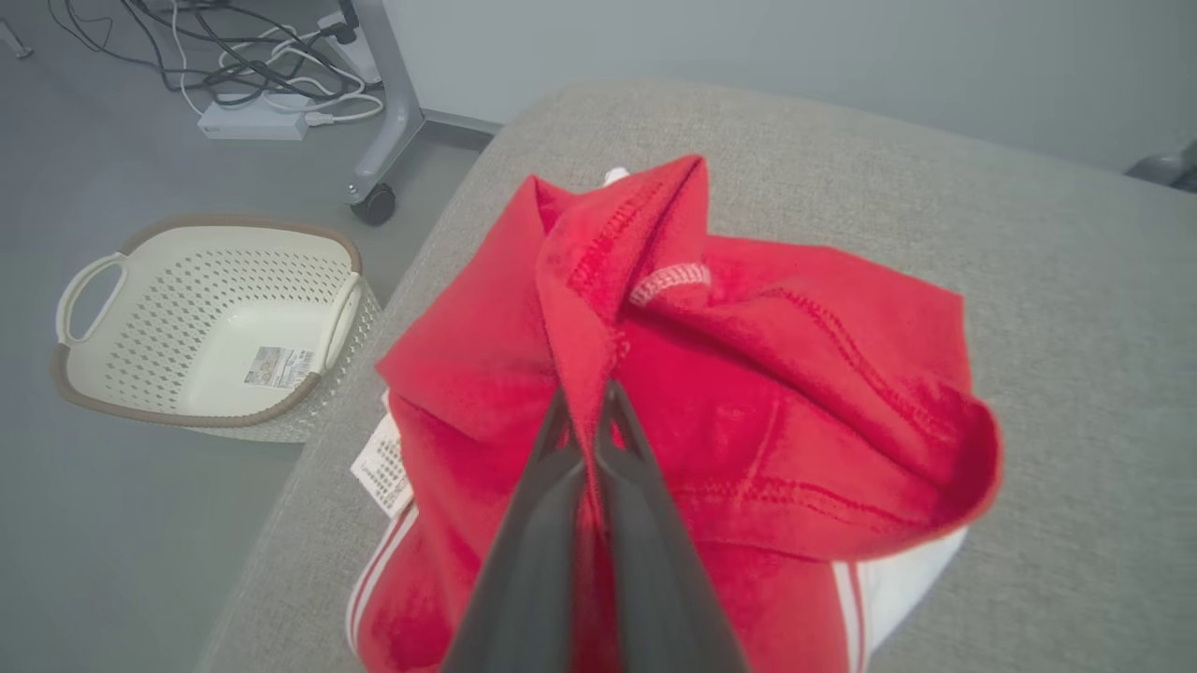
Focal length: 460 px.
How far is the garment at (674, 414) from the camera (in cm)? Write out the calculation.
Physical size ≈ 17.3 cm
Endpoints: (393, 414), (990, 414)
Apparent size = 990 - 393 = 597 px
Distance = focal length × physical size / apparent size = 460 × 17.3 / 597 = 13.3 cm
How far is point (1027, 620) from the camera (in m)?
0.137
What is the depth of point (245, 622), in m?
0.161
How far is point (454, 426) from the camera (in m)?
0.138
